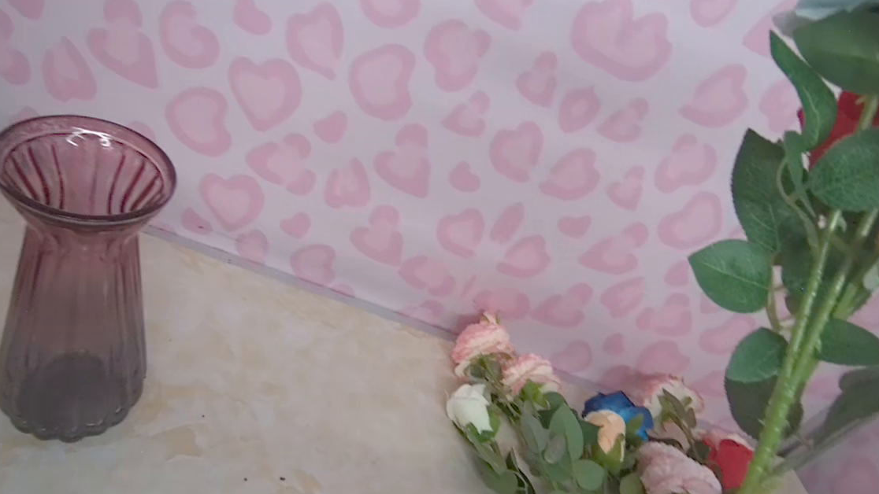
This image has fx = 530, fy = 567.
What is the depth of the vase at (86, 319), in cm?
37.5
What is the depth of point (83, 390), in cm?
38.8
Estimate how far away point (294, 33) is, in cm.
50.7
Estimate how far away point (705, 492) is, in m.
0.526
